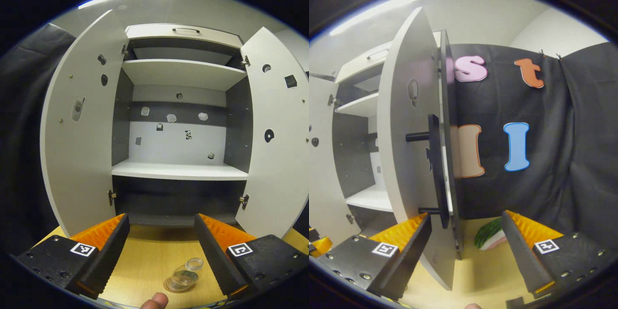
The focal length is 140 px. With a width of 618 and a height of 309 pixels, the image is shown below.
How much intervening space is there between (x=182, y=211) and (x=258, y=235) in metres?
0.31

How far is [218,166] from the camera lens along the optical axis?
0.55 metres

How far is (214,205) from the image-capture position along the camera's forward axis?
0.52 metres

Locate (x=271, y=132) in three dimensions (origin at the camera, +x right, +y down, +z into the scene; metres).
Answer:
(0.313, -0.070, 0.265)

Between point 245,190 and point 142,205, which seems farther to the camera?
point 142,205

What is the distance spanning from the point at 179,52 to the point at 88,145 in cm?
63.9

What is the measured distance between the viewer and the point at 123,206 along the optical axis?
501 mm

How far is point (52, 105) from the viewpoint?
0.15 metres

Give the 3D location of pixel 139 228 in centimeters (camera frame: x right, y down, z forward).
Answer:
(-6.7, 36.7, 51.4)

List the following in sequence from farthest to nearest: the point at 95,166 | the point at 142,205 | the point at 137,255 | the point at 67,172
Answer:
the point at 142,205, the point at 137,255, the point at 95,166, the point at 67,172

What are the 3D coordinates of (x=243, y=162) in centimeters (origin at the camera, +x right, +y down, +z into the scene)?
(33.2, 3.3, 43.8)

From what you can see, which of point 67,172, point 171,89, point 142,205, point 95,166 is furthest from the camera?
point 171,89

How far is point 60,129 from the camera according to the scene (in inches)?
7.08

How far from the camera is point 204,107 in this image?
62.0 centimetres

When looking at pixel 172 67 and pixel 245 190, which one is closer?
pixel 245 190

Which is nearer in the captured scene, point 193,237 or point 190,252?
point 190,252

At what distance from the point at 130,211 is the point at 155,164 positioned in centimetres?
23.4

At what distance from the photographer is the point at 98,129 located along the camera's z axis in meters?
0.31

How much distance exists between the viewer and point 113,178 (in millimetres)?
428

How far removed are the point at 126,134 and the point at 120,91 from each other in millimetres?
221

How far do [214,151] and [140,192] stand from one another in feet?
1.44

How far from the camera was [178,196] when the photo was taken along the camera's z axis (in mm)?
623

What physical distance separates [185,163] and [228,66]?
62.3 centimetres
